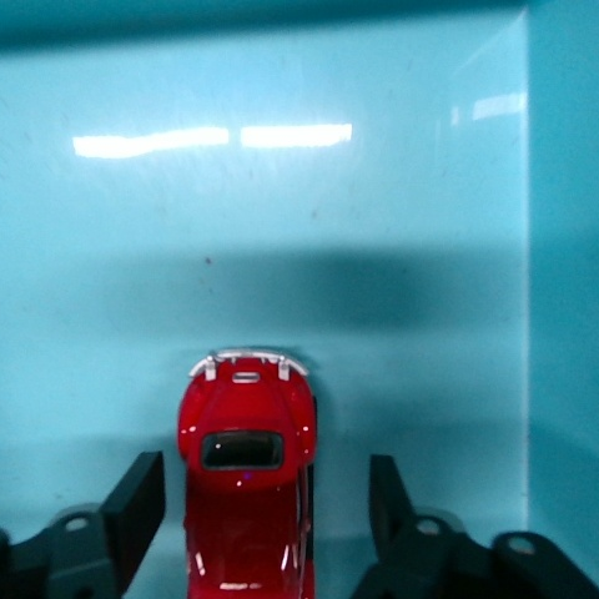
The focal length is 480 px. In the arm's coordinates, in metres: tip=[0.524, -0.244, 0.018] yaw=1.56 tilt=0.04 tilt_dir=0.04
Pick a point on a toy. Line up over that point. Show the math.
Toy: pixel (245, 479)
Spot straight below the gripper: (269, 477)
Error right in the image ≈ -0.006 m
Error up in the image ≈ 0.014 m
Image right, in the arm's axes = (cos(yaw), sin(yaw)) = (cos(1.56), sin(1.56)) = (0.011, 1.000)
Image up, in the arm's axes = (-sin(yaw), cos(yaw)) = (-1.000, 0.011)
Move = error right × image right + error up × image up = -0.006 × (0.011, 1.000) + 0.014 × (-1.000, 0.011) = (-0.014, -0.006) m
Goal = tip + move = (0.524, -0.244) + (-0.014, -0.006) = (0.510, -0.250) m
Length of the move = √((-0.014)² + (-0.006)²) = 0.015 m
Lined up to begin with (within 0.02 m)? 0.015 < 0.02, so yes
